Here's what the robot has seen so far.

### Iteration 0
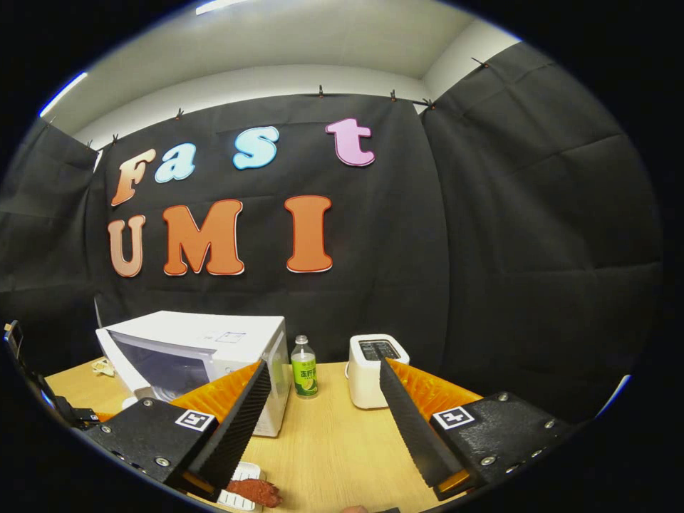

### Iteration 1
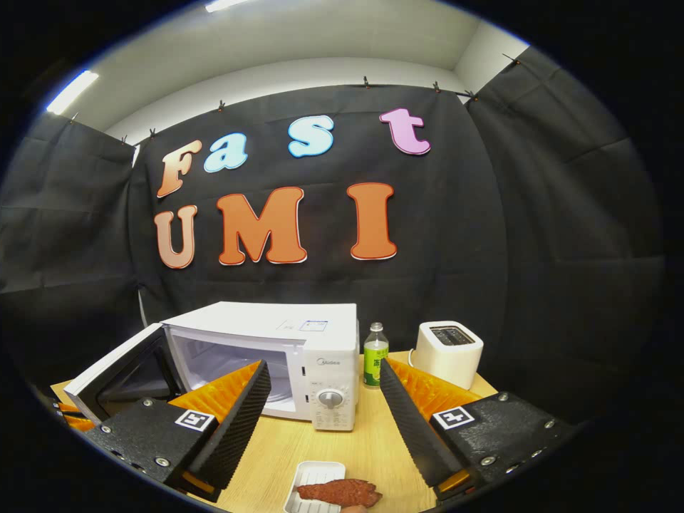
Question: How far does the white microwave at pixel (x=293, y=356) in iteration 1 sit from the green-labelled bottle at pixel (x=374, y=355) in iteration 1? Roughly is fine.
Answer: about 24 cm

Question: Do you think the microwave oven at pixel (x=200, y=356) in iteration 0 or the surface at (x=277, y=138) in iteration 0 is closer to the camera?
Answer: the microwave oven at pixel (x=200, y=356) in iteration 0

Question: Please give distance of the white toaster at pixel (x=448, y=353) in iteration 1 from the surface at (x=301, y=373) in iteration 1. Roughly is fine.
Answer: about 31 cm

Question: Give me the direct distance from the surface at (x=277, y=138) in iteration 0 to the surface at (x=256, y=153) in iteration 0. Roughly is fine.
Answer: about 12 cm

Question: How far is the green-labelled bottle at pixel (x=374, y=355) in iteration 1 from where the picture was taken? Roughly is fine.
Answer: about 51 cm

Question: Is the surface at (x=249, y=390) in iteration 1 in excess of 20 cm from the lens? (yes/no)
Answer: no

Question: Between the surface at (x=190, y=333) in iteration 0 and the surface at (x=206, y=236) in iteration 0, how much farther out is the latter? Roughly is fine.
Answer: about 37 cm

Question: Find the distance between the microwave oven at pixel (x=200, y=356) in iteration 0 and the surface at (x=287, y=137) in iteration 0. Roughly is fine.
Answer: about 94 cm

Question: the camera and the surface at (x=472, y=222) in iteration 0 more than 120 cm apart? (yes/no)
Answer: no

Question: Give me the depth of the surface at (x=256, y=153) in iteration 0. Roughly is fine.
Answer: about 81 cm

